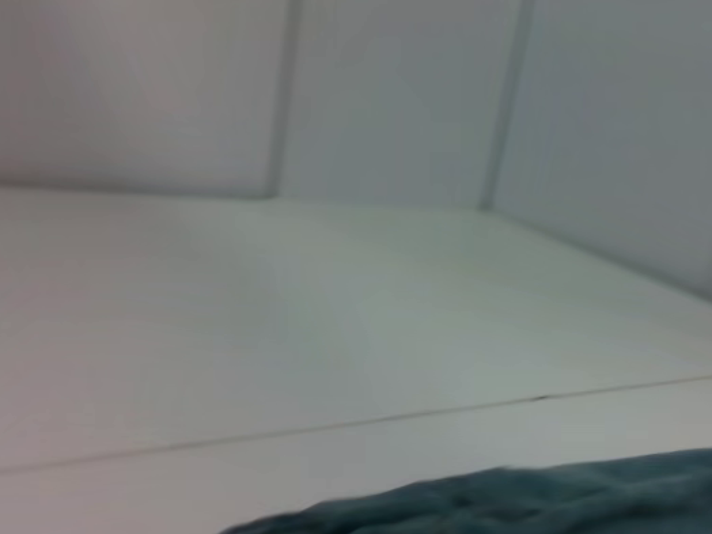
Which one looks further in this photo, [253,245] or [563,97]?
[563,97]

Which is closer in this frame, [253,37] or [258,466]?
[258,466]

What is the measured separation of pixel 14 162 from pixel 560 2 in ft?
2.53

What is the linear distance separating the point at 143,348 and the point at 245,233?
14.41 inches

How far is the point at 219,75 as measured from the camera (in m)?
1.01

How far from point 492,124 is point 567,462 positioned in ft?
2.75

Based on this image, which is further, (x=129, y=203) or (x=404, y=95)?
(x=404, y=95)

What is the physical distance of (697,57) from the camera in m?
1.04

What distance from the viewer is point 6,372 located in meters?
0.50

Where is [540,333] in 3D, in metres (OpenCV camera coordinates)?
(0.169, 0.061, 0.757)

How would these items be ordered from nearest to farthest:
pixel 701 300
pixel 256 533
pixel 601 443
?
1. pixel 256 533
2. pixel 601 443
3. pixel 701 300

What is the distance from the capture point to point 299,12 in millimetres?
1038

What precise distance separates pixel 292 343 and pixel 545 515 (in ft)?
0.87

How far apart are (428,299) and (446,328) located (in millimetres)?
77

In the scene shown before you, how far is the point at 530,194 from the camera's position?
1263 millimetres

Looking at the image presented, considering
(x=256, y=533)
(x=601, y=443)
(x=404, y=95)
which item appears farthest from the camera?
(x=404, y=95)

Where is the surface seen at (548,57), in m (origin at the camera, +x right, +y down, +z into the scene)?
(0.283, -0.309, 1.218)

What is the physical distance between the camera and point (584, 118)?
3.867 ft

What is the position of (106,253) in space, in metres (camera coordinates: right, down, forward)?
(-0.226, -0.012, 0.761)

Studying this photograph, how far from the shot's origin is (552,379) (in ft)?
2.13

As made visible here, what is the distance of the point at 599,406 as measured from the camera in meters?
0.61

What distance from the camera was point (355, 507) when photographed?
35.4 centimetres

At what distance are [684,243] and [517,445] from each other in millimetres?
650
